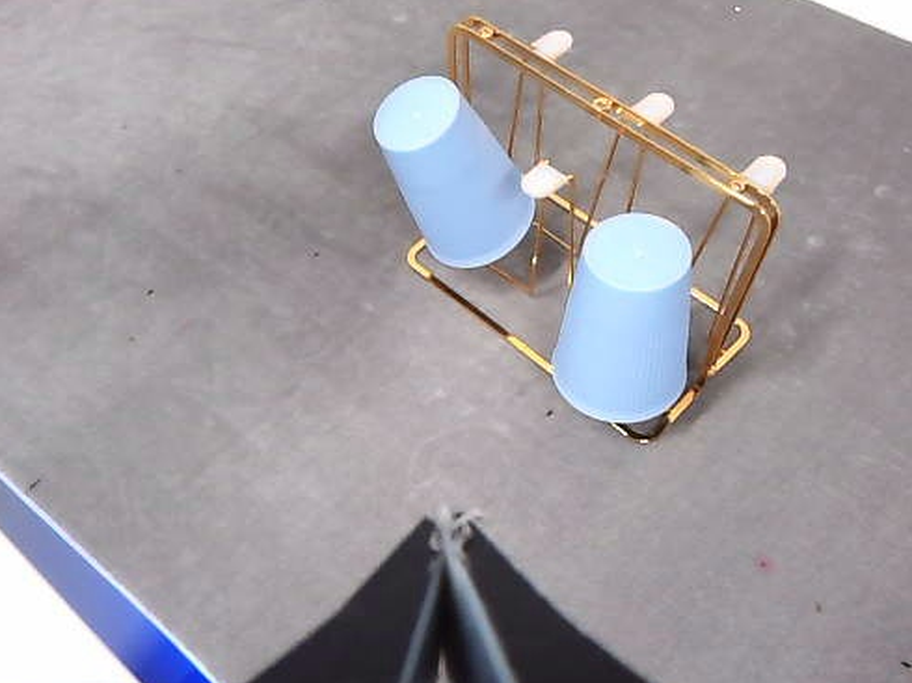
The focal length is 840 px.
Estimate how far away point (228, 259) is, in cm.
61.8
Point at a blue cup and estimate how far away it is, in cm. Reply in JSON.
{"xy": [458, 181], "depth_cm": 46.1}
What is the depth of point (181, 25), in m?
0.76
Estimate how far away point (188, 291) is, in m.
0.60
